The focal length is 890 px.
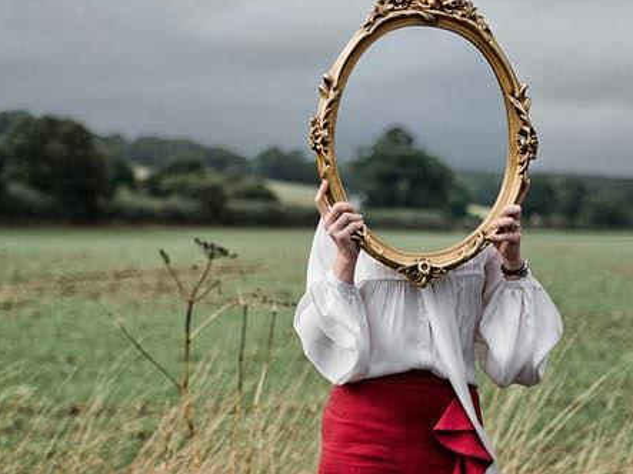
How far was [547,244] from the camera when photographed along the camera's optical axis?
24714 millimetres

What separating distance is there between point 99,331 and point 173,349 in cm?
165

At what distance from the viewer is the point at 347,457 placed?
2.32 metres

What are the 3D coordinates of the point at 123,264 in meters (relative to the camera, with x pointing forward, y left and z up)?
(22.78, 4.97, -0.72)

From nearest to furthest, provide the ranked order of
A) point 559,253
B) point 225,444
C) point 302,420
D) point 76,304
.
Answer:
point 225,444 < point 302,420 < point 76,304 < point 559,253

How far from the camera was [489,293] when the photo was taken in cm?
244

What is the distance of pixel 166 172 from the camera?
32.7 metres

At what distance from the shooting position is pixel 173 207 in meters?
30.9

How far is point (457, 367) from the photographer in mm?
2267

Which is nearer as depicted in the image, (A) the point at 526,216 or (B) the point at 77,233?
(A) the point at 526,216

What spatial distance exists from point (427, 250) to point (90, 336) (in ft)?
34.7

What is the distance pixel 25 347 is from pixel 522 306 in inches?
383

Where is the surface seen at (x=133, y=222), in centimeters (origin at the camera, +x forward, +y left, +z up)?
(3191, 660, 54)

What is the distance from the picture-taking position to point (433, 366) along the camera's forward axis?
229 centimetres

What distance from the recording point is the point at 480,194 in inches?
96.7

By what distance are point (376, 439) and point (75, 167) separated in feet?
96.7

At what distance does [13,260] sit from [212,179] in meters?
8.79

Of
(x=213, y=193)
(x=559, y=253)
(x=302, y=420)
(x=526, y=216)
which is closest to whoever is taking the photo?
(x=526, y=216)

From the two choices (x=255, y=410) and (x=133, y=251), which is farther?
(x=133, y=251)

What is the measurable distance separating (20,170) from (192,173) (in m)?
5.74

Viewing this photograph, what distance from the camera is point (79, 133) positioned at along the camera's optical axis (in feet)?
103

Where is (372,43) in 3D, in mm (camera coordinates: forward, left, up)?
(2359, -149, 517)

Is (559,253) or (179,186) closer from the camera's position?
(559,253)
